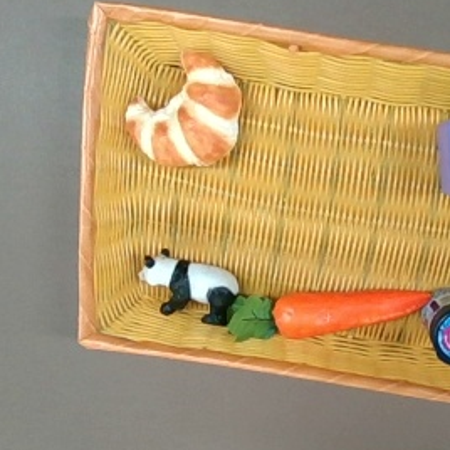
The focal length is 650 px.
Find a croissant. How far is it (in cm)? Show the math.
Position in the image: (192, 131)
Edge pixels: (150, 156), (232, 77)
Span in the image = √((232 − 150)² + (156 − 77)²) = 114 px
Actual span ≈ 9.6 cm
Distance = focal length × actual span ÷ span in the image = 650 × 9.6 ÷ 114 = 54.7 cm
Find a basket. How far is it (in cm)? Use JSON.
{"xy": [326, 198], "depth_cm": 59.4}
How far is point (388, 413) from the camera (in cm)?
64.2
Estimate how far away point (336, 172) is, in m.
0.59
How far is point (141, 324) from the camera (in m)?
0.59
